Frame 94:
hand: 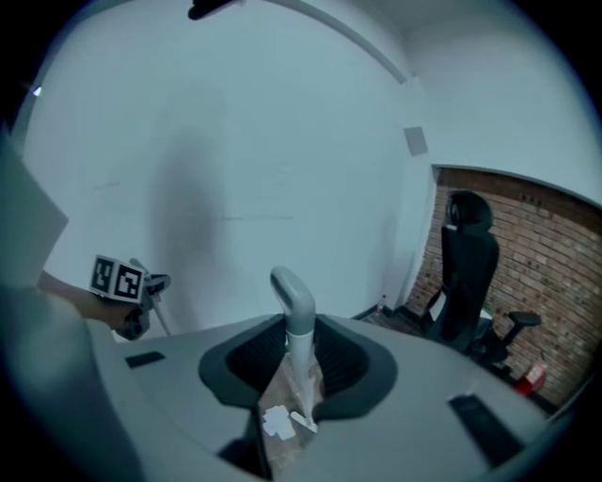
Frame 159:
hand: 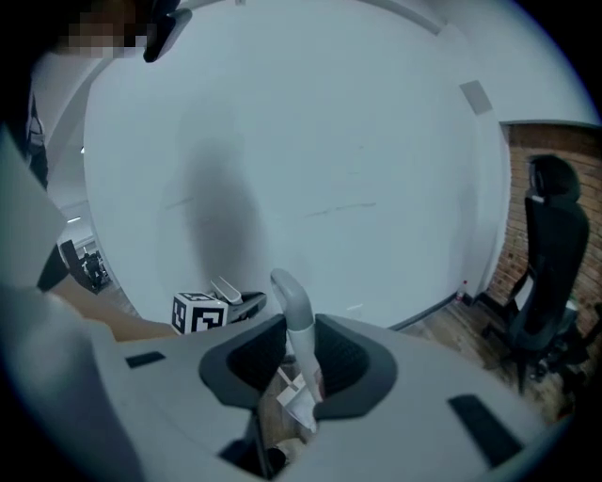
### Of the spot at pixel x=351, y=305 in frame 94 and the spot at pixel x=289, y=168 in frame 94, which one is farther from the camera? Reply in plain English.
The spot at pixel x=351, y=305 in frame 94 is the more distant one.

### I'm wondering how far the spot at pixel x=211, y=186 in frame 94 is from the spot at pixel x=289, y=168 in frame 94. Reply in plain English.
They're about 28.6 cm apart.

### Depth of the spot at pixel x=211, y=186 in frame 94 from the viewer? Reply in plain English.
Its depth is about 40.6 cm.

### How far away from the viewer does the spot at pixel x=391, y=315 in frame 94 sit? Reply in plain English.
The camera is 116.4 cm from the spot at pixel x=391, y=315 in frame 94.

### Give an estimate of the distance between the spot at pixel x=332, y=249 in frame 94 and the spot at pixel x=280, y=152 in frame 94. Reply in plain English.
51.1 cm or so.

